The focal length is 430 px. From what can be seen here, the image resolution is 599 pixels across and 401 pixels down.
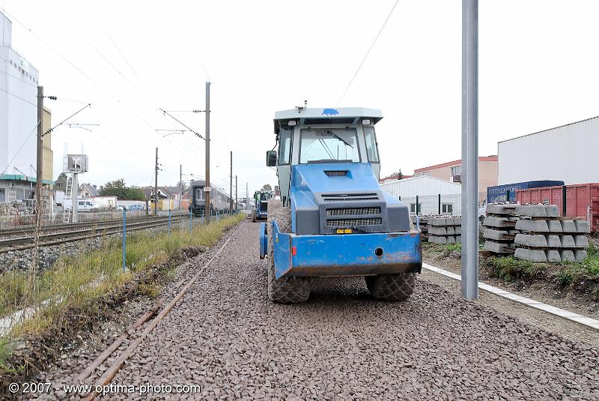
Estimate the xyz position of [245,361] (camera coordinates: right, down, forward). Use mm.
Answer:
(-545, 1615, 4336)

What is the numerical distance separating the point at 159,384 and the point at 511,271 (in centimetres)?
754

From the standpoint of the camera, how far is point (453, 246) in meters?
12.9

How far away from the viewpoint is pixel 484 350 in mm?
4703

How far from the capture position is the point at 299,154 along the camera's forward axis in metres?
7.06

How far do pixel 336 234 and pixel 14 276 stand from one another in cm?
513

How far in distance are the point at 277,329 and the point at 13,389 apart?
274 centimetres

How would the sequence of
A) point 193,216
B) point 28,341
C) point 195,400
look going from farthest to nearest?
point 193,216, point 28,341, point 195,400

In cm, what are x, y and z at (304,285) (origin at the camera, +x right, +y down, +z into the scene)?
(7, 123, 627)

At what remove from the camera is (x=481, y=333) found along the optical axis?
529 centimetres

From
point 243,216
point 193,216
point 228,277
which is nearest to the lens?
point 228,277

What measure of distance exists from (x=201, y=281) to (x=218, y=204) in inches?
1587

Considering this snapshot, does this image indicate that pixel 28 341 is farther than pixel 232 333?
No

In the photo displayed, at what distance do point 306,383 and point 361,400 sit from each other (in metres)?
0.54

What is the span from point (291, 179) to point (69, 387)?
4167mm

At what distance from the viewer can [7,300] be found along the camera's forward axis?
5828mm

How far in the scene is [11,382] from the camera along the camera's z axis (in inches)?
146

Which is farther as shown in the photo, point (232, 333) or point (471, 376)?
point (232, 333)

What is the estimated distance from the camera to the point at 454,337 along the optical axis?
5121mm

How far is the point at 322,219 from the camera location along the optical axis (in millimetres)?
5570

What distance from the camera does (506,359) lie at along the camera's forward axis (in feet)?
14.6

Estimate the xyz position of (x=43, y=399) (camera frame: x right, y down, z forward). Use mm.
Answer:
(-2105, 1635, 3547)

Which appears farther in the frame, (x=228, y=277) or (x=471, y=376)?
(x=228, y=277)
